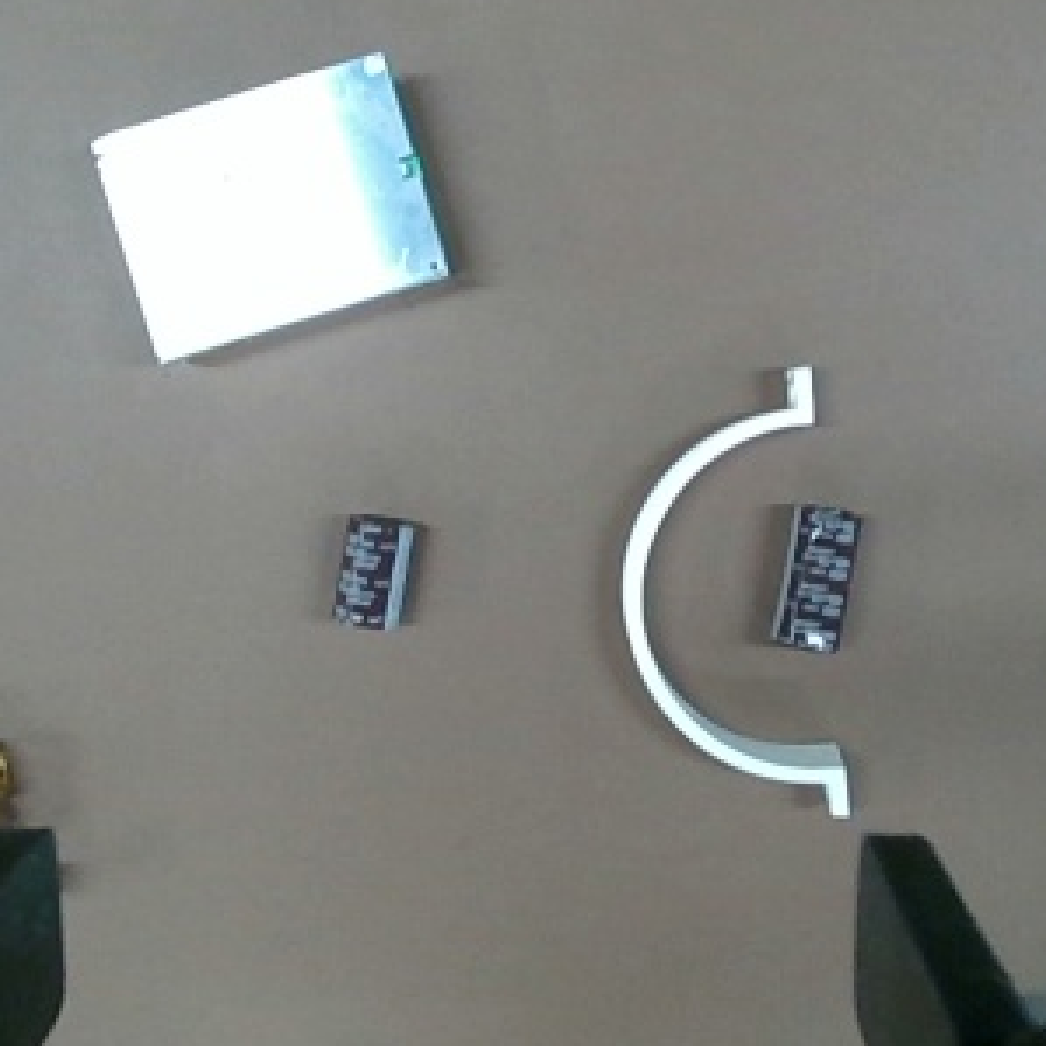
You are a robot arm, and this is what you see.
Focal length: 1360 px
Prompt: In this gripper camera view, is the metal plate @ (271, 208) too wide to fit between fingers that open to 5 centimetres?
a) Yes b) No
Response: a

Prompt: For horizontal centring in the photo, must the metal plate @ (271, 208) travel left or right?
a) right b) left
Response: a

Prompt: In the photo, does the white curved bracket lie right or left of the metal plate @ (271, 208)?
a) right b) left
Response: a

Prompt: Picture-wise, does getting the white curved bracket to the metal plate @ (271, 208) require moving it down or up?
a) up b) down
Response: a

